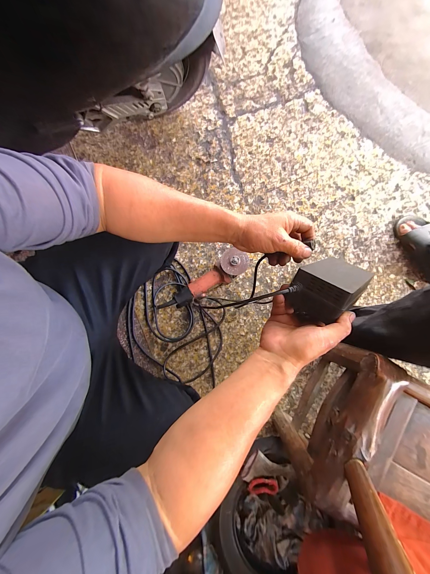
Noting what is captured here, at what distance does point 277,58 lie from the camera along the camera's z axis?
85.6cm

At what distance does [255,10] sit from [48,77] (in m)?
1.02

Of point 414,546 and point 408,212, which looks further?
point 408,212

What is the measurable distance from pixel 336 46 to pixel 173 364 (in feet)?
4.54

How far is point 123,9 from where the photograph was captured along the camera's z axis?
0.41 meters

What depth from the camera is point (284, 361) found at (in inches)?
10.82

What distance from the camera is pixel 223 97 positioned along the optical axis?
0.84 m

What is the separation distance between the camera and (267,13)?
89.8 cm

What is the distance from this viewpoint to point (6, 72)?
1.446ft

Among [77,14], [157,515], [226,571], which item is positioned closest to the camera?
[157,515]

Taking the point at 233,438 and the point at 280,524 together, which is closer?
the point at 233,438

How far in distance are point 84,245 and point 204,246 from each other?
448mm

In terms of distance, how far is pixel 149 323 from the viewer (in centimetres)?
70.9

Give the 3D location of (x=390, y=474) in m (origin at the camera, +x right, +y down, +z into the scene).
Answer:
(0.290, 0.310, 0.347)

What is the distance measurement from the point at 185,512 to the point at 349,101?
1.22 meters

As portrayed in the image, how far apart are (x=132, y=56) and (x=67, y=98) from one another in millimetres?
181

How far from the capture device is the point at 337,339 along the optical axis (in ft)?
0.89

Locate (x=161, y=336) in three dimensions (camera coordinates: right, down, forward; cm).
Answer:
(-17.4, 16.2, 68.4)

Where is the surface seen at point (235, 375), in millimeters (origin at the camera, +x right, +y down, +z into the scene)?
(29, 122, 289)

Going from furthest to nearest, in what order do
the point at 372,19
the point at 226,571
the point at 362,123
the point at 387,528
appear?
the point at 372,19
the point at 362,123
the point at 226,571
the point at 387,528

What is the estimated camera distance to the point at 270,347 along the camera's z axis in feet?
0.97

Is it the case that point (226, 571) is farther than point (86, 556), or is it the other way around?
point (226, 571)

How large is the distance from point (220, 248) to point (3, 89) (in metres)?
0.64
